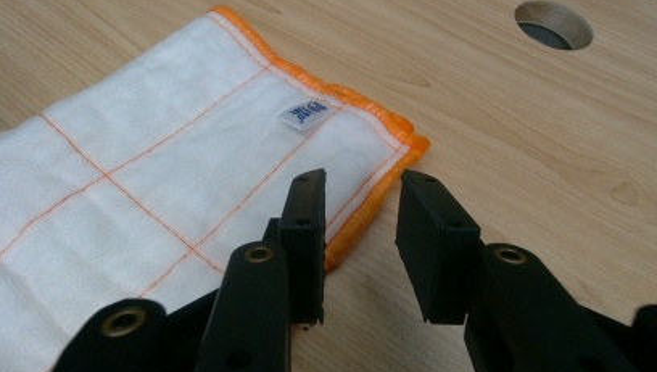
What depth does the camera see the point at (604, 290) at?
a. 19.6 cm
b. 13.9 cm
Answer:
b. 13.9 cm
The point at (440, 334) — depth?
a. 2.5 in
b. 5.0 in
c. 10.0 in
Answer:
b. 5.0 in
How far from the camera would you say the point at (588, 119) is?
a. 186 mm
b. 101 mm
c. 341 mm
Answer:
a. 186 mm
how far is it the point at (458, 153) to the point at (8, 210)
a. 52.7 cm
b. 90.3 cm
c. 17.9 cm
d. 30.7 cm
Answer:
c. 17.9 cm
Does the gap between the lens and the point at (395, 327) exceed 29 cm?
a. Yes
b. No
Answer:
b. No
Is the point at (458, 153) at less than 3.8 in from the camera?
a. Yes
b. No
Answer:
b. No
